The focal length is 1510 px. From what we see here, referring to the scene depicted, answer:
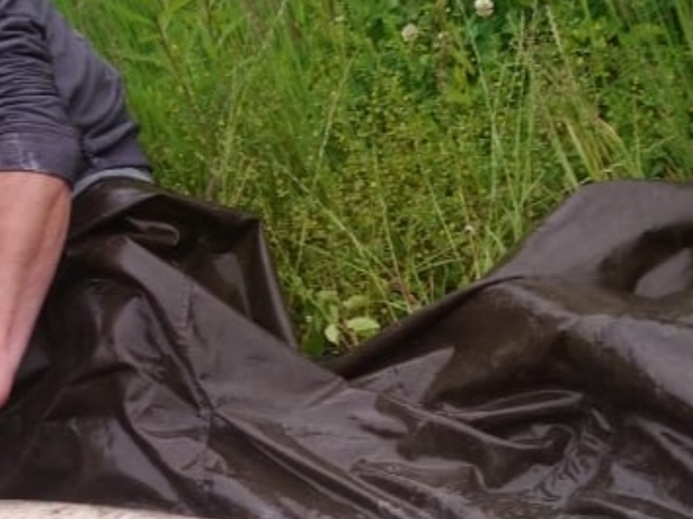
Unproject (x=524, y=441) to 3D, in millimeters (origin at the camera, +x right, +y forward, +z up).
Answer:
(363, 3066, -372)

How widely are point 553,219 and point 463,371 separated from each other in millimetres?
403

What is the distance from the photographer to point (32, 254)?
10.5ft

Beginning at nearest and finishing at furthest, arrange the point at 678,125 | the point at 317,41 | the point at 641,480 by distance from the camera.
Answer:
1. the point at 641,480
2. the point at 678,125
3. the point at 317,41

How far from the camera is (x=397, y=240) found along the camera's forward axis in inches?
157

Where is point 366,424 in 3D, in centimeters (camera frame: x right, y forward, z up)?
(4, 316, -35)

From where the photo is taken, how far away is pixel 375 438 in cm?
314

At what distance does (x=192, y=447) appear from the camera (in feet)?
10.6

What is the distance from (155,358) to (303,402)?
36 cm

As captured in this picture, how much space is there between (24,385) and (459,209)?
1.22 m

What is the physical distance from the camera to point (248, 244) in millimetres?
3580

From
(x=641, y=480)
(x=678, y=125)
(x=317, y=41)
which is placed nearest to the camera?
(x=641, y=480)

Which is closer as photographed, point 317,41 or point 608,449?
point 608,449

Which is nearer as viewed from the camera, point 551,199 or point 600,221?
point 600,221

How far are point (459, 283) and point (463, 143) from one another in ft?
1.37

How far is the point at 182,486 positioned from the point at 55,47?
1.23m

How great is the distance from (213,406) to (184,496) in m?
0.20

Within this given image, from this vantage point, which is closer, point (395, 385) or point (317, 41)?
point (395, 385)

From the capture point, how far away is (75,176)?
340 cm

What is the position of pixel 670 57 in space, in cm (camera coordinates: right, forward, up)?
(84, 398, 52)

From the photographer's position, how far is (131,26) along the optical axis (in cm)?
472

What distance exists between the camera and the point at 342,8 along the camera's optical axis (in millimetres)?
4779

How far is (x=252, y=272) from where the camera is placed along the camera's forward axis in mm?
3552
